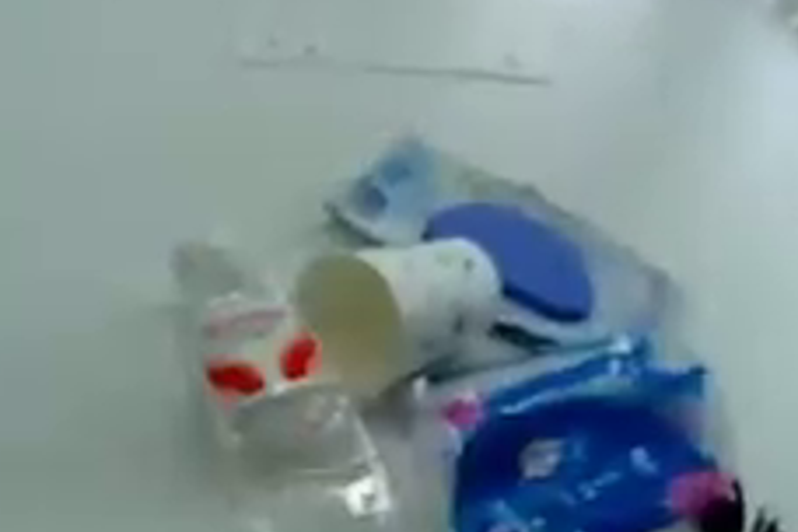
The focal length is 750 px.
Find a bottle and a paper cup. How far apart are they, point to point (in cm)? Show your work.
Bottle: at (316, 502), depth ≈ 27.4 cm
Paper cup: at (386, 309), depth ≈ 30.7 cm
Offset across the image ≈ 7.7 cm
Depth offset = 30.7 - 27.4 = 3.3 cm
Distance = √(offset across the image² + depth offset²) = √(7.7² + 3.3²) = 8.4 cm
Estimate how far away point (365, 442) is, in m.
0.287
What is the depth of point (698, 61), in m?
0.859
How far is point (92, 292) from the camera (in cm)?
35.6
